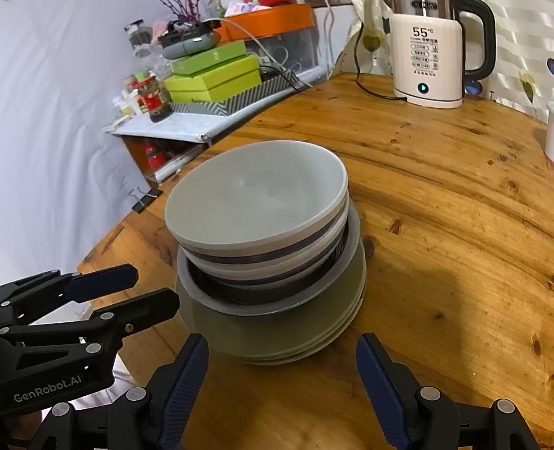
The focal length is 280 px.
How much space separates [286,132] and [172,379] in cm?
40.8

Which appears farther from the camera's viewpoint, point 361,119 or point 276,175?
point 361,119

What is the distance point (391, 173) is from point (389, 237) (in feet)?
0.336

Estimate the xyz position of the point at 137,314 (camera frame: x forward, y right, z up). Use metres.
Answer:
(0.125, -0.073, -0.044)

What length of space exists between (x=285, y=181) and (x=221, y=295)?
0.086 meters

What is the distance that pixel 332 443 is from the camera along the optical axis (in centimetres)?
12.9

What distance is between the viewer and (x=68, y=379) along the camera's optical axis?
2.86 inches

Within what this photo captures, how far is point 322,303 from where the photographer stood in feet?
0.557

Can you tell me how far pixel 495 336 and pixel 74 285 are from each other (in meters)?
0.304

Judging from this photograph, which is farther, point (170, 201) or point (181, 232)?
point (170, 201)

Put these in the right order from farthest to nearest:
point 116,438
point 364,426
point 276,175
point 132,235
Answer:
point 132,235
point 276,175
point 364,426
point 116,438

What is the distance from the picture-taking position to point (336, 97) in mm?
510

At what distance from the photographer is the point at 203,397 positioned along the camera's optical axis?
0.169 m

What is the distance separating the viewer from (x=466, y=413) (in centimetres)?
5.7

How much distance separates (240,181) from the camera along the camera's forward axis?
0.194 meters

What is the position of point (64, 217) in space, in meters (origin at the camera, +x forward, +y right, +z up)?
(0.915, -0.884, 0.067)

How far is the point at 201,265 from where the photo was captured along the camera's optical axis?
5.73 inches

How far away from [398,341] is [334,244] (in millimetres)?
89

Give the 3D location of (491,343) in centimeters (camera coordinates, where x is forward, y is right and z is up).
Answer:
(14.3, 15.7, -7.9)

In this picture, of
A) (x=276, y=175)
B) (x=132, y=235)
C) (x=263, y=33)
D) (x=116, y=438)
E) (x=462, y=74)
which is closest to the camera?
(x=116, y=438)

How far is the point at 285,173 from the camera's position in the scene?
18.9 centimetres

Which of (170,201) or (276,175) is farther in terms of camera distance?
(276,175)

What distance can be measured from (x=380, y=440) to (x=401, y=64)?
54.4cm
